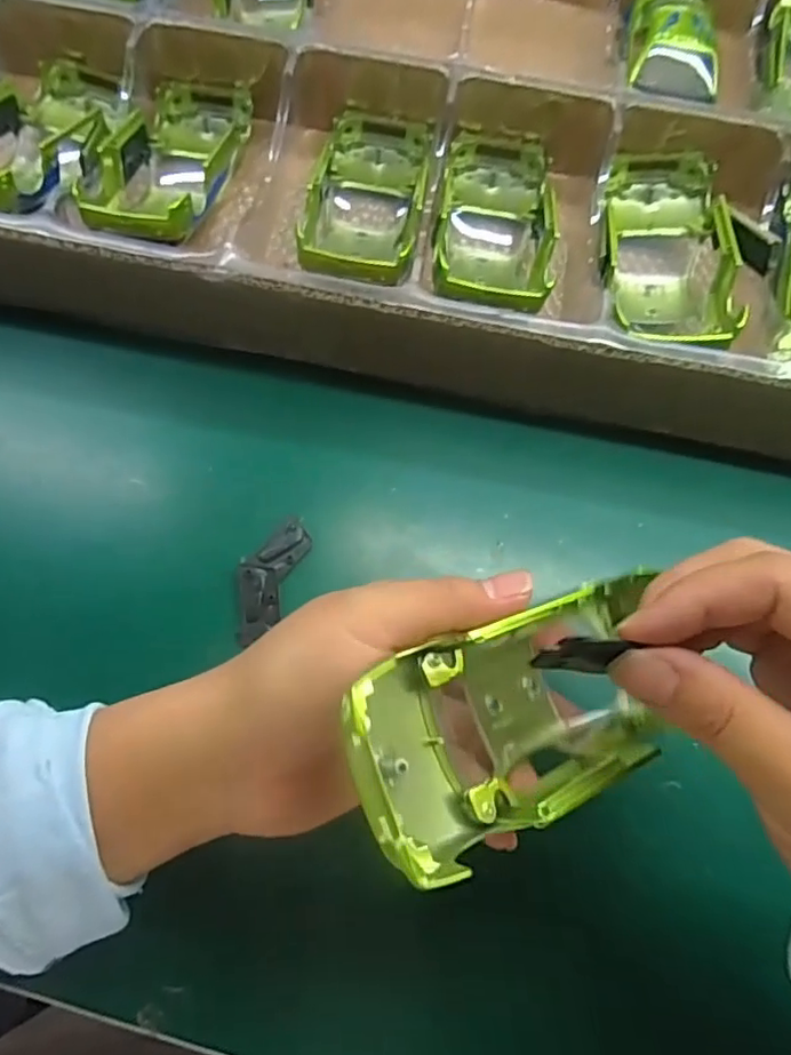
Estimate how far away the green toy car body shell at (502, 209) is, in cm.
32.4
